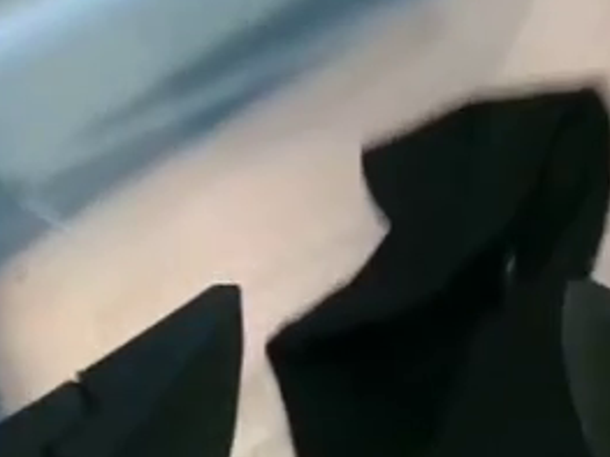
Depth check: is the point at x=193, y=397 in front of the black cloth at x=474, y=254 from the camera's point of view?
Yes.
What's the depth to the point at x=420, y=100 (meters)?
0.279 meters.
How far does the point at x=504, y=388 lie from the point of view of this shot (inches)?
9.9 inches.
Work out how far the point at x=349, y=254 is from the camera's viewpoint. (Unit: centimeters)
27.5 centimeters.
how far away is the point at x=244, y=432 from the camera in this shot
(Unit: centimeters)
27.5 centimeters.
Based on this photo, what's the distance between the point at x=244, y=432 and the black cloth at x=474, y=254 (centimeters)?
10.4 centimeters.
